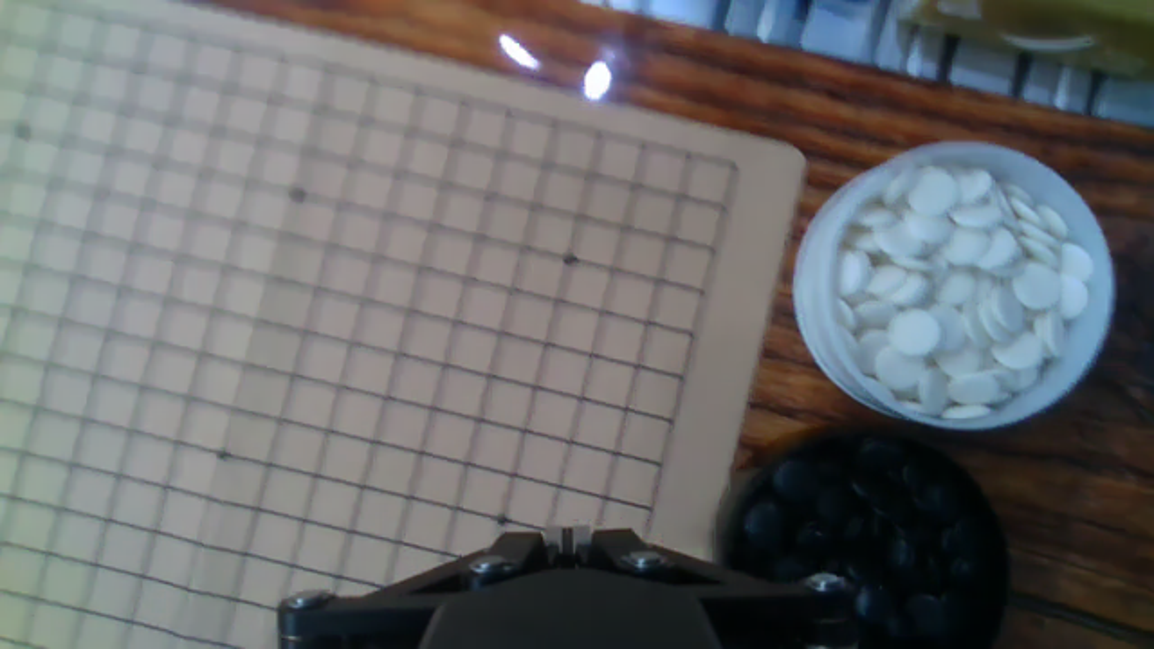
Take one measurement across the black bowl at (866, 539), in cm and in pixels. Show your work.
Real size ≈ 12.1 cm
Edge pixels: (767, 469), (1003, 612)
Size in the image = √((1003 − 767)² + (612 − 469)²) = 276 px
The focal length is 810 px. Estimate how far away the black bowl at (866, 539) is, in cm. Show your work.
Depth = focal length × real size / size in the image = 810 × 12.1 / 276 = 35.5 cm
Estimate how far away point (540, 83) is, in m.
0.41
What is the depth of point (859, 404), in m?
0.41
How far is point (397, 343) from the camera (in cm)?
40.4
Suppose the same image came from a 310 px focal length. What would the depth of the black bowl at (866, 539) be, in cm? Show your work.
Depth = focal length × real size / size in the image = 310 × 12.1 / 276 = 13.6 cm
